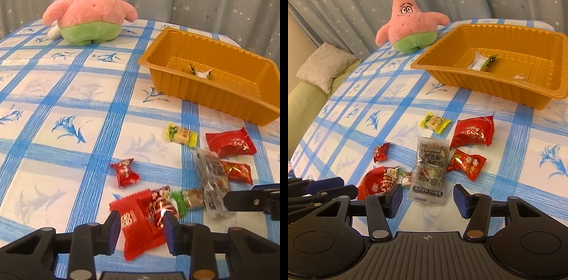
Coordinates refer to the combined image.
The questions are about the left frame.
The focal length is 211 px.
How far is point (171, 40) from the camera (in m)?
0.420
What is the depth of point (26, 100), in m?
0.322
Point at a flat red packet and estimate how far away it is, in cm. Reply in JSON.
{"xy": [137, 228], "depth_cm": 19.1}
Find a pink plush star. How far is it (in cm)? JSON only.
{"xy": [89, 16], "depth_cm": 38.1}
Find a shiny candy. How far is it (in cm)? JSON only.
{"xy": [158, 205], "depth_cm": 21.8}
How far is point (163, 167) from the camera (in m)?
0.267
